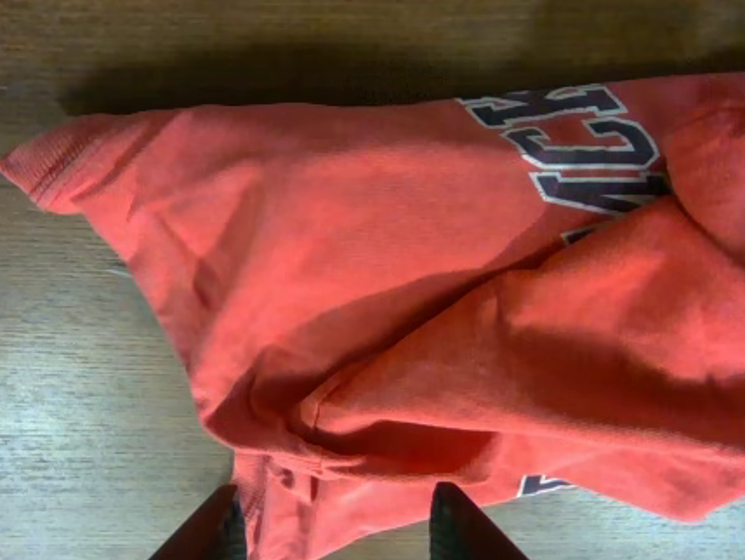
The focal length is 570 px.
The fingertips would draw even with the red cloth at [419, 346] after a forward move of 3 inches.
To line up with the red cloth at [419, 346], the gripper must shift right.
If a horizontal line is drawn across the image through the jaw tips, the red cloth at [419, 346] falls above it.
